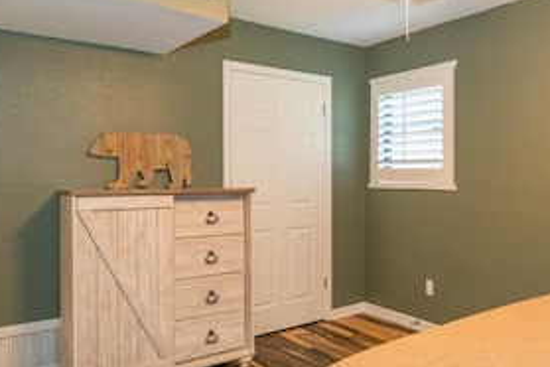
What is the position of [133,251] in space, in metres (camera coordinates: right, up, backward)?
(-0.69, -0.37, -2.95)

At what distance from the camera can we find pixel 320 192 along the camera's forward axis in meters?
4.10

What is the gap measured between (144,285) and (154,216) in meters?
0.38

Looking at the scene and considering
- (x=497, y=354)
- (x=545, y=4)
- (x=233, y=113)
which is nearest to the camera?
(x=497, y=354)

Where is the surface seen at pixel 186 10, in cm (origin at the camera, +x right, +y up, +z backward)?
(-37, 82, -255)

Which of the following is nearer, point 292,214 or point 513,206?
point 513,206

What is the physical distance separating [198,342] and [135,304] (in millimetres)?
445

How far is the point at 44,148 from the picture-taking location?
3247 mm

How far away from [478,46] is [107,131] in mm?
2438

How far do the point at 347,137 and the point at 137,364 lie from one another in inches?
89.9

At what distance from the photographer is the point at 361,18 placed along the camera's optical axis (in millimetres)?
3495

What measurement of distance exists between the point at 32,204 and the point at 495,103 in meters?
2.83

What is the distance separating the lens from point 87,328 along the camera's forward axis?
2.87m

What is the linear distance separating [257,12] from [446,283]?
92.7 inches

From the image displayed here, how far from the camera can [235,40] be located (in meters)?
3.74

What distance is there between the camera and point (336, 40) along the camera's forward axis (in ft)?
13.5

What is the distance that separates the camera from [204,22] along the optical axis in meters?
2.69

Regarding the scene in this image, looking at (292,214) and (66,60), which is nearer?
(66,60)

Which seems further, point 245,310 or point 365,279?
point 365,279

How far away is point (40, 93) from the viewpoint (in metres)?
3.23

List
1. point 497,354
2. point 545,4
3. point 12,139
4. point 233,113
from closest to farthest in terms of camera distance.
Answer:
point 497,354, point 545,4, point 12,139, point 233,113

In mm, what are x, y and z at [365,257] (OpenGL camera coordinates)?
(833, -655, -4266)

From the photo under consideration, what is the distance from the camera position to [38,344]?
3.22 meters
